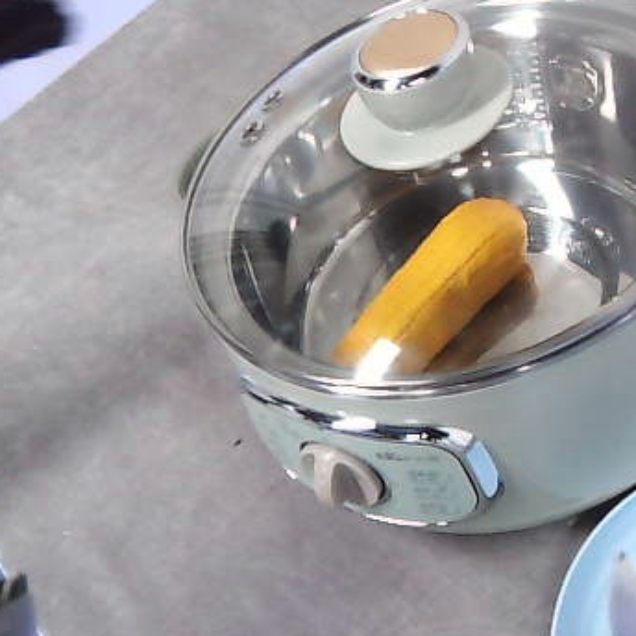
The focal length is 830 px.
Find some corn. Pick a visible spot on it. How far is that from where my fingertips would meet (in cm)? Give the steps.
Where the fingertips would meet: pixel (328, 596), depth ≈ 13.4 cm
Corn: pixel (476, 248), depth ≈ 38.7 cm
Ahead = object depth - fingertip depth = 38.7 - 13.4 = 25.3 cm
Right of the fingertips ≈ 6.8 cm
Down from the fingertips ≈ -11.3 cm
Total distance = √(ahead² + right² + down²) = √(25.3² + 6.8² + (-11.3)²) = 28.5 cm
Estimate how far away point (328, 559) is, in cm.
43.2
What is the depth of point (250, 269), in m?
0.41
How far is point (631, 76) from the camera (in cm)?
36.8
